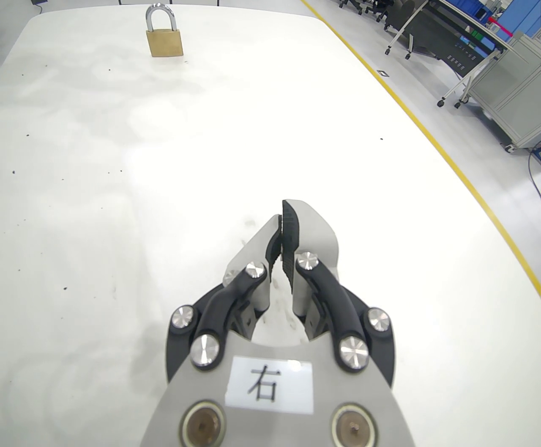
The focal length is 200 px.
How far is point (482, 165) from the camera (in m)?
1.60
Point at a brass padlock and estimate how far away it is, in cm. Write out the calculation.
Location: (164, 42)
Opposite edges: (146, 33), (176, 28)
Size in pixels = √((176 − 146)² + (33 − 28)²) = 30 px
True size ≈ 4.1 cm
Distance from the camera = focal length × true size ÷ size in pixels = 200 × 4.1 ÷ 30 = 27.3 cm
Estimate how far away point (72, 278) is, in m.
0.14
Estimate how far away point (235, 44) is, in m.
0.34
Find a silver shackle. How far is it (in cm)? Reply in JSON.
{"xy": [149, 16], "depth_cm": 24.2}
